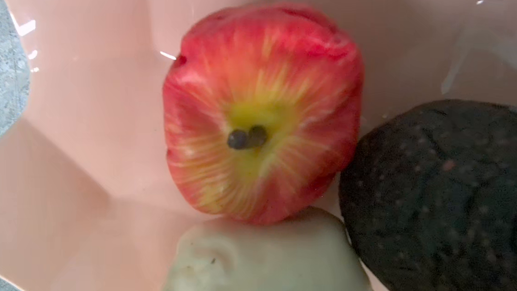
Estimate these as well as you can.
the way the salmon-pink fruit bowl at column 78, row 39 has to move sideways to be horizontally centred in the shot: right.
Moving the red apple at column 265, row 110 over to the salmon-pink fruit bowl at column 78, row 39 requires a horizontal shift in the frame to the left.
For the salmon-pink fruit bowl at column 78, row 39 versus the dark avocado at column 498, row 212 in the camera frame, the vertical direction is up.
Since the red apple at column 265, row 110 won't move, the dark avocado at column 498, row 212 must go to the left in the image to meet it.
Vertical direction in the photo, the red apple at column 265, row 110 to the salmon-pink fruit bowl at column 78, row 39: up.
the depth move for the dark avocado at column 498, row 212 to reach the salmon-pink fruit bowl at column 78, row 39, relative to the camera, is farther
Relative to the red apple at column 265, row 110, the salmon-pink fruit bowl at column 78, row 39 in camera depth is farther.
